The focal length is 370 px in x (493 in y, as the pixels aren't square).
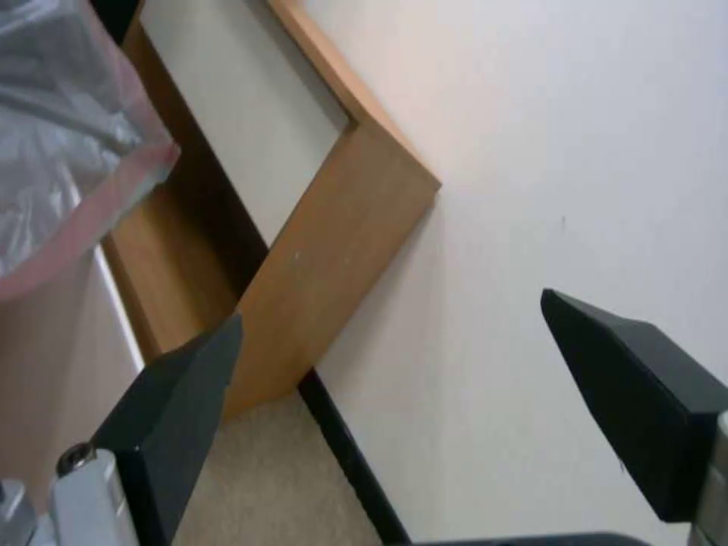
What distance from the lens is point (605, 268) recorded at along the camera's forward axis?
55.8 cm

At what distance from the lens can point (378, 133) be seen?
0.41m

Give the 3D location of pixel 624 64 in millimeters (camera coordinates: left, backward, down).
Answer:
(-396, -550, -238)

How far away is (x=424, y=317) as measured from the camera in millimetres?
682

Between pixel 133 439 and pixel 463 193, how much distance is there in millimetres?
637

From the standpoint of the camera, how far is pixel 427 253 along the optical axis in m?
0.68

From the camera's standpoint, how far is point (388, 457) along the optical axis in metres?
0.71

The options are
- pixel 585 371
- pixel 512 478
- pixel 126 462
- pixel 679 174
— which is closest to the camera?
pixel 126 462

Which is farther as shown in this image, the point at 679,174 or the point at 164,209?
the point at 164,209

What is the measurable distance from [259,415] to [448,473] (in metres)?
0.35

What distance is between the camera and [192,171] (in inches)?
30.18

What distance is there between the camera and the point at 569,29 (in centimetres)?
58.3

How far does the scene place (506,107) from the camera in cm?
62.3

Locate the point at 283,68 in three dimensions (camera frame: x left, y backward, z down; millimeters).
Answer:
(91, -421, -176)

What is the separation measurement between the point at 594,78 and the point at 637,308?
0.27 metres

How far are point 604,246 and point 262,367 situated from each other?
0.55 m

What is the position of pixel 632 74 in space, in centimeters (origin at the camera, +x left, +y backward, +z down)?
(-40.5, -54.5, -22.4)

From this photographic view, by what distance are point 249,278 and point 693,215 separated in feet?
2.45

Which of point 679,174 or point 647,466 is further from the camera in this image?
point 679,174

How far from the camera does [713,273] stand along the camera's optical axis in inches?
19.77

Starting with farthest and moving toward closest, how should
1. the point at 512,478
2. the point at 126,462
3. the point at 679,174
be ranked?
the point at 512,478, the point at 679,174, the point at 126,462

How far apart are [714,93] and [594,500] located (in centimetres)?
47.3
